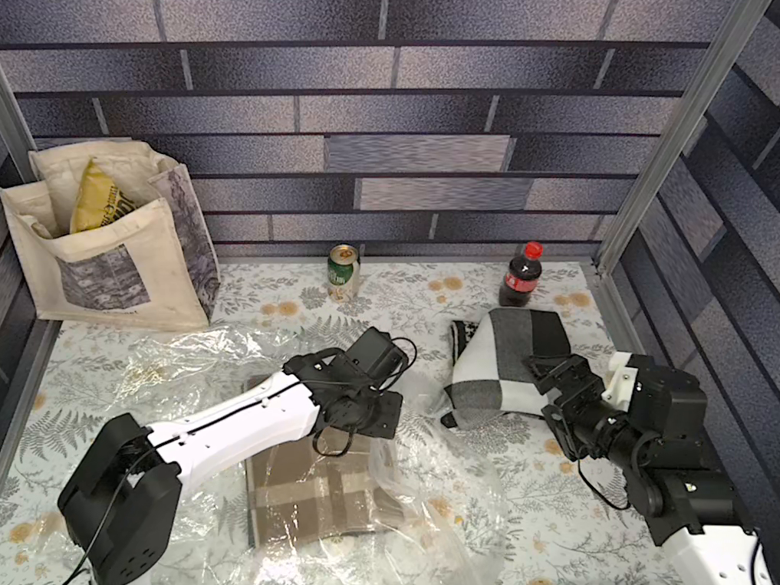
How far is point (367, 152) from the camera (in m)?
1.075
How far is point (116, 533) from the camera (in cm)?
46.3
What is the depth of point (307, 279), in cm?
120.1
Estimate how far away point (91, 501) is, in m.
0.490
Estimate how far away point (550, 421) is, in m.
0.772
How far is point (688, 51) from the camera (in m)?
0.924
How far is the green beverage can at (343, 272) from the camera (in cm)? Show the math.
Edge pixels: (343, 242), (343, 301)
Actual size ≈ 12.0 cm
Apparent size = 301 − 242 = 59 px
Focal length ≈ 560 px
Depth = focal length × actual size / apparent size = 560 × 12.0 / 59 = 113.9 cm
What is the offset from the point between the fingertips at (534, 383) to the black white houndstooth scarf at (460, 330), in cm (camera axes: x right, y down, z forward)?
-2.9, -6.5, 27.8
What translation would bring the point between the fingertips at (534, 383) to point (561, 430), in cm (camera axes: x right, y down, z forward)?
0.4, 4.9, -7.6
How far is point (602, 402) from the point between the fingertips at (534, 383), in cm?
11.3
